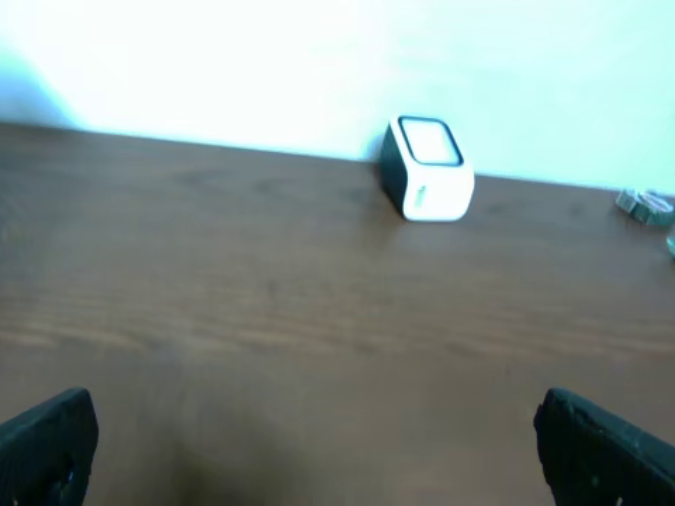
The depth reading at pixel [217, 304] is 0.377 m.
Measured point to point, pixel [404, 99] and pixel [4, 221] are 0.479 m apart.
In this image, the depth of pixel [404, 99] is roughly 0.611 m.
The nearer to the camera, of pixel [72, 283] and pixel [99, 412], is pixel [99, 412].
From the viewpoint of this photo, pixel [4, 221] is 0.400 m away.
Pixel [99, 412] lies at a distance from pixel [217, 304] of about 0.124 m.
